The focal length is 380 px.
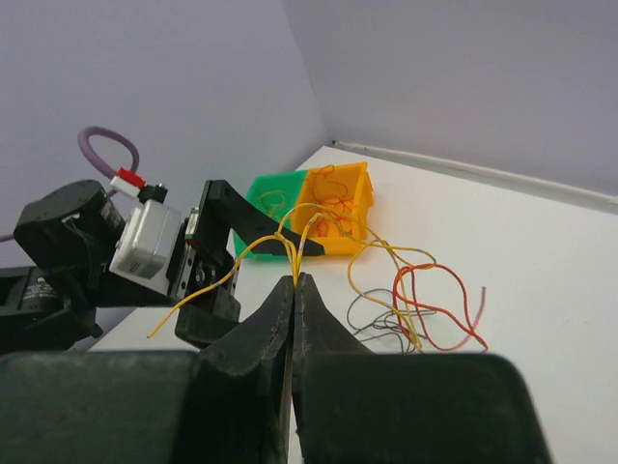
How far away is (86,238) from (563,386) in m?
0.492

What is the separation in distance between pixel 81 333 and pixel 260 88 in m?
0.633

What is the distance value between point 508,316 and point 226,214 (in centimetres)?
38.4

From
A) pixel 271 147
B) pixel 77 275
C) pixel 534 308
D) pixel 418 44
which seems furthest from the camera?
pixel 271 147

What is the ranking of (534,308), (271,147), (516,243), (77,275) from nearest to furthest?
(77,275) < (534,308) < (516,243) < (271,147)

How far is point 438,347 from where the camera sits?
1.608ft

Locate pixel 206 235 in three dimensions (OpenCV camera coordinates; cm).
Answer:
(-8.7, 0.1, 31.6)

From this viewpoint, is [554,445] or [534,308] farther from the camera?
[534,308]

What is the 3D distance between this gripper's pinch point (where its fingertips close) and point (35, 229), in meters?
0.242

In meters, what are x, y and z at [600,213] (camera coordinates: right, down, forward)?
(0.425, -0.031, 0.553)

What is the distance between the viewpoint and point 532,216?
0.590m

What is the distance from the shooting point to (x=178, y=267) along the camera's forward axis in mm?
301

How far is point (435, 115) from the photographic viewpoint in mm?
711

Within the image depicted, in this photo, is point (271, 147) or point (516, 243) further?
point (271, 147)

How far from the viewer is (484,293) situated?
524mm

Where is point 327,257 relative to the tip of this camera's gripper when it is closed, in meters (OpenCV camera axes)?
(0.035, 0.021, 0.523)

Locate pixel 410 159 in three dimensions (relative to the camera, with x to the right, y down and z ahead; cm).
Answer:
(21.5, -16.2, 82.0)

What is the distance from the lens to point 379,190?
75.8 centimetres

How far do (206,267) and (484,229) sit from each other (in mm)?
457

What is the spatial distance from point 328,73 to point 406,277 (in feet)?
1.637

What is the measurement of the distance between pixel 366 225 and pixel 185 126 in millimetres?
394

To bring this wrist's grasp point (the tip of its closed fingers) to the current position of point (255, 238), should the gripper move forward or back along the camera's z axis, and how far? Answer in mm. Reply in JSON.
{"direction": "forward", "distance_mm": 211}

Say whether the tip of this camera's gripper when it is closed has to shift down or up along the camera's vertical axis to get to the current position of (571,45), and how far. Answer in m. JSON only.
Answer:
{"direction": "up", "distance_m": 0.259}

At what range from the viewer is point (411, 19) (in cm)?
61.2

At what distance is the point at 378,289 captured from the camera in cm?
58.9

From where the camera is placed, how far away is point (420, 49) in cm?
63.8

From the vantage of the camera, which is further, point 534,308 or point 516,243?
point 516,243
